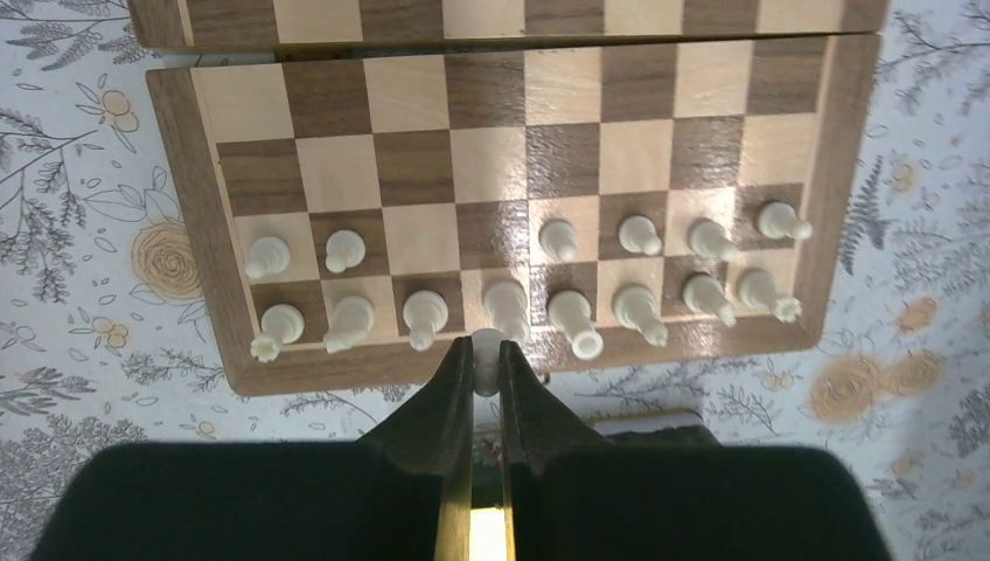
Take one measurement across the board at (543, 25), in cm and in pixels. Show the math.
Physical span ≈ 28.7 cm
Edges: (134, 25), (880, 25)
Span in pixels = 880 - 134 = 746 px
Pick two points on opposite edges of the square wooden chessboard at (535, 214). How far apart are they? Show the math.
Physical span ≈ 28.6 cm
Edges: (189, 233), (847, 197)
Span in pixels = sqrt((847 - 189)^2 + (233 - 197)^2) = 659 px
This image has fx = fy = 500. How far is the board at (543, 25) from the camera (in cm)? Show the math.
Distance = focal length * physical span / span in pixels = 500 * 28.7 / 746 = 19.2 cm
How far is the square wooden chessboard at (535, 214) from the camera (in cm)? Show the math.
Distance = focal length * physical span / span in pixels = 500 * 28.6 / 659 = 21.7 cm
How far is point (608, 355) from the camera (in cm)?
24.3
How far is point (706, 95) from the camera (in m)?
0.204
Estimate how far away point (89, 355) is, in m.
0.250
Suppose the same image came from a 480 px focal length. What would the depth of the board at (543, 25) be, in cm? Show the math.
Distance = focal length * physical span / span in pixels = 480 * 28.7 / 746 = 18.5 cm
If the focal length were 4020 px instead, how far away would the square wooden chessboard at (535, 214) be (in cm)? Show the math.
Distance = focal length * physical span / span in pixels = 4020 * 28.6 / 659 = 174.5 cm
